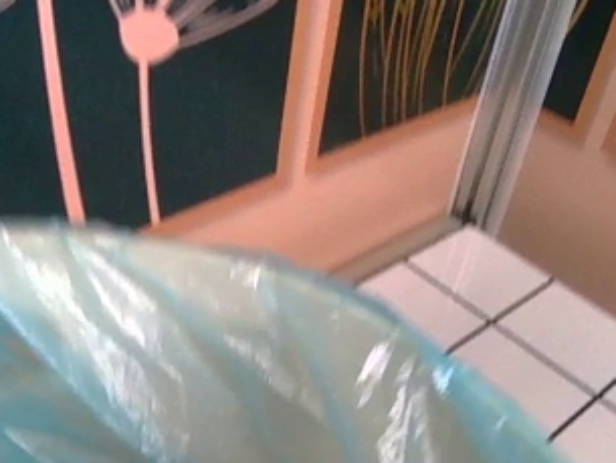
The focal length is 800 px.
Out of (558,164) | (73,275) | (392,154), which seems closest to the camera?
(73,275)

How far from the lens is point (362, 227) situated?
72.6cm

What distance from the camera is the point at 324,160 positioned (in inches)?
24.83

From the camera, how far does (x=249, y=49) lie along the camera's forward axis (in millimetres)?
511

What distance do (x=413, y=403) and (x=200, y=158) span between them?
0.359 meters

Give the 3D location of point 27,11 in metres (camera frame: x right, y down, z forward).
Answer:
(-0.138, -0.108, 0.387)

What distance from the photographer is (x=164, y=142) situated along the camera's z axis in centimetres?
49.9

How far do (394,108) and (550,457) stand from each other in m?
0.510

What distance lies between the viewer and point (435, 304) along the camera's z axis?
26.62 inches

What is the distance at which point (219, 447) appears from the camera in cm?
23.2

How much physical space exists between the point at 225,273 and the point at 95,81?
0.259 meters

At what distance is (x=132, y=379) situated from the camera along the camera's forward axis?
0.736 feet

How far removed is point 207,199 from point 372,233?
23.0 centimetres

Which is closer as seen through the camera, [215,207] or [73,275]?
[73,275]

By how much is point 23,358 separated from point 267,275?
0.239 ft

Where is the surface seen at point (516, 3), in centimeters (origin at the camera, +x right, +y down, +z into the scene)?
(17.7, -19.4, 69.9)

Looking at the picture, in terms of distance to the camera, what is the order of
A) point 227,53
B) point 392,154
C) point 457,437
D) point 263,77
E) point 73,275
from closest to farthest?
point 457,437
point 73,275
point 227,53
point 263,77
point 392,154

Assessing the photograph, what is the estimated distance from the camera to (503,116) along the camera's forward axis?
758 mm

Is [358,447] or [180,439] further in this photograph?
[180,439]

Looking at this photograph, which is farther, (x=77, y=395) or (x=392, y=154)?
(x=392, y=154)

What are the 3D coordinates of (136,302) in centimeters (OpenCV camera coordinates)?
(-4.8, 2.0, 21.9)

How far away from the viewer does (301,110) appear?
1.901 feet

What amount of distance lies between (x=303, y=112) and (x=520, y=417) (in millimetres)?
420
